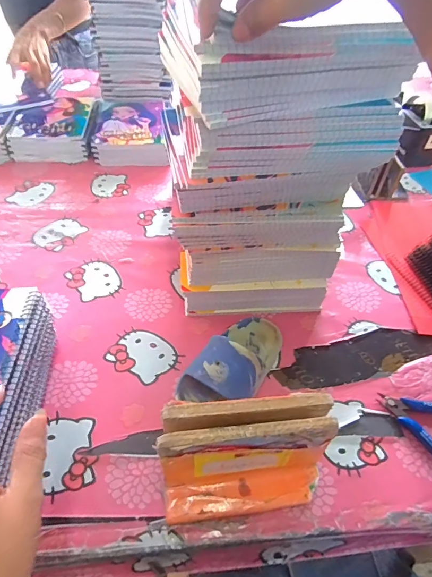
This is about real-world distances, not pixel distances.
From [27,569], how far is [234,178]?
340 millimetres

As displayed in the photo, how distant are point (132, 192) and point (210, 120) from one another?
0.449 metres

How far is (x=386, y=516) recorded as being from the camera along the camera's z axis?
14.76 inches

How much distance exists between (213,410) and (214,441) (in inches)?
1.07

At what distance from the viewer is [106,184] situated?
74.7 centimetres

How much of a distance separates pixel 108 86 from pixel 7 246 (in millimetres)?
544

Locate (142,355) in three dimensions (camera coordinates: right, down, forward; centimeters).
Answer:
(-9.6, 8.7, 49.3)

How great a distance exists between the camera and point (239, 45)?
290mm

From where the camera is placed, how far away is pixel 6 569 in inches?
8.26

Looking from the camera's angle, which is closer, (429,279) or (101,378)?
(101,378)

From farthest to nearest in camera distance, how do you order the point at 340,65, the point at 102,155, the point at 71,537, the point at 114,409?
the point at 102,155 → the point at 114,409 → the point at 71,537 → the point at 340,65

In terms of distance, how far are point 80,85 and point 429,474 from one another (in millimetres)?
1185

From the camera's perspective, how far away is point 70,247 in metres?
0.623

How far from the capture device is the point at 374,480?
1.312 ft

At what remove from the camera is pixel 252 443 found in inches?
12.88

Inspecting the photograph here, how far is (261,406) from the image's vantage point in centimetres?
33.9

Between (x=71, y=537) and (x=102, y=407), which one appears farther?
(x=102, y=407)

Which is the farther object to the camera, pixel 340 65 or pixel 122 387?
pixel 122 387

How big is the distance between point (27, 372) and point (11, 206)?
0.425m

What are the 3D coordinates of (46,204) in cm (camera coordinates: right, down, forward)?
(-30.9, -15.3, 69.4)

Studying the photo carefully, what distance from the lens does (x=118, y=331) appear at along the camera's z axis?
1.695 feet

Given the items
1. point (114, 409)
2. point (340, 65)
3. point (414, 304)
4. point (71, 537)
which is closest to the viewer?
point (340, 65)

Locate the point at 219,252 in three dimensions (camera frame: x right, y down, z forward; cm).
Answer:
(0.4, -4.5, 46.7)
